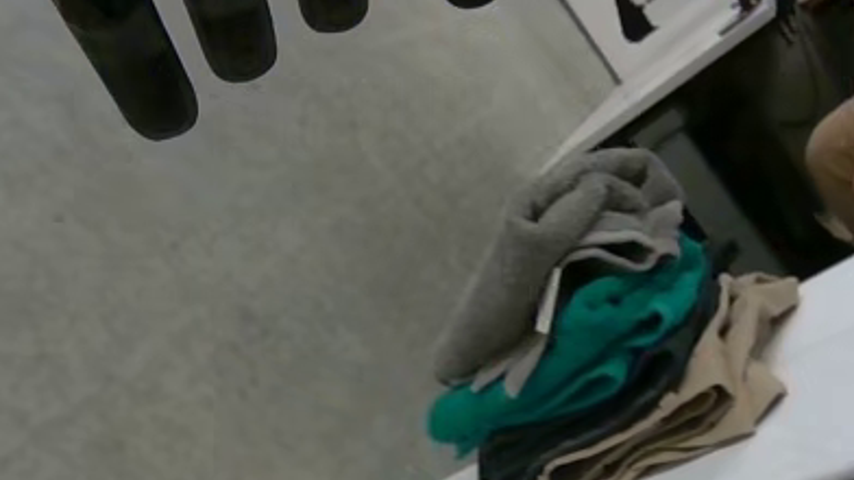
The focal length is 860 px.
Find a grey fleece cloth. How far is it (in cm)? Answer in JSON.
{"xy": [587, 188], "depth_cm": 61.3}
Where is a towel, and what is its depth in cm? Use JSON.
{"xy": [615, 315], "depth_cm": 57.7}
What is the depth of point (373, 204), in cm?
131.3
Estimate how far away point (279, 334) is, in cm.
102.1
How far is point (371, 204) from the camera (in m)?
1.308
